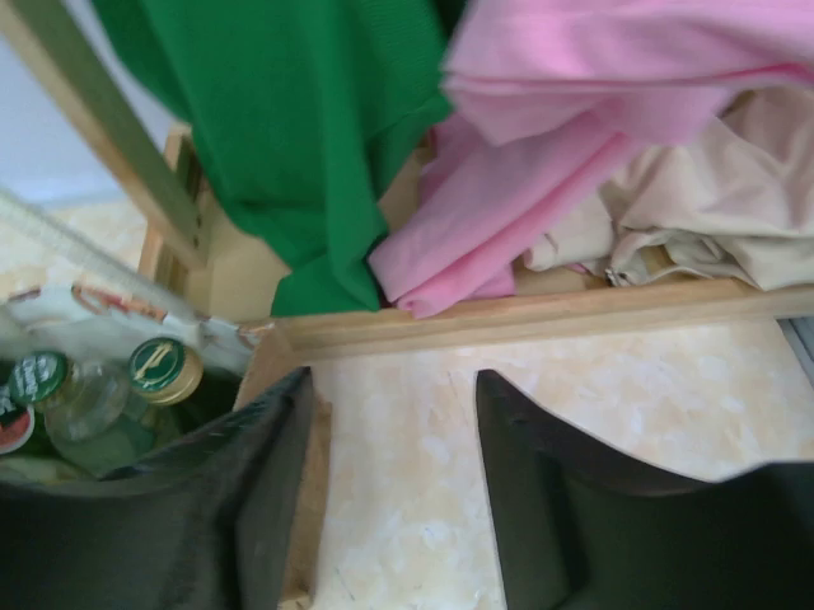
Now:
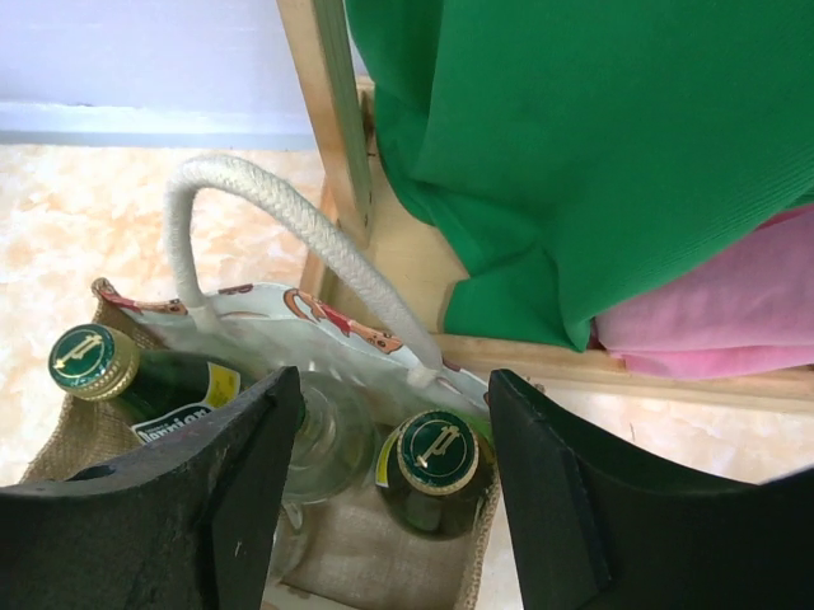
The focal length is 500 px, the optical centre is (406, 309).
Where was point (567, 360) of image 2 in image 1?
[367, 320]
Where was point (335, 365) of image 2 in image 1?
hidden
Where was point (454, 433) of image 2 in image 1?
[166, 349]
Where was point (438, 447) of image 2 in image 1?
[152, 362]
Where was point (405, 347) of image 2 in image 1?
[169, 312]
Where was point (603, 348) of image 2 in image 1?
[392, 304]
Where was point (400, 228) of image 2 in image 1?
[236, 245]
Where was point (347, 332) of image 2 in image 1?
[127, 313]
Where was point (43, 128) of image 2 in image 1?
out of view
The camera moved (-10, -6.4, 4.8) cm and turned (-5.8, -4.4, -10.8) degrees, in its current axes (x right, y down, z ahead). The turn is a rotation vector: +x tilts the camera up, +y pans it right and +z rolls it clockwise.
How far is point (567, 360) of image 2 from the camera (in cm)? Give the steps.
Match in image 1: (367, 320)
Lens distortion: small
Without the rotation = (367, 320) rotated by (5.8, 4.4, 10.8) degrees = (409, 266)
Parallax in x = 409 - 567 = -158 px
Pixels from centre = 409 - 406 = 3 px
Depth = (focal length · move right - pixels from centre · move ahead) / parallax = (500 · (-10) - 3 · 4.8) / (-158) = (-5000 - 14.4) / (-158) = -5014.4 / (-158) = 31.7 cm
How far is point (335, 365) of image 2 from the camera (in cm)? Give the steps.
Match in image 1: hidden, so can't triangulate
Depth by eye ≈ 28.8 cm
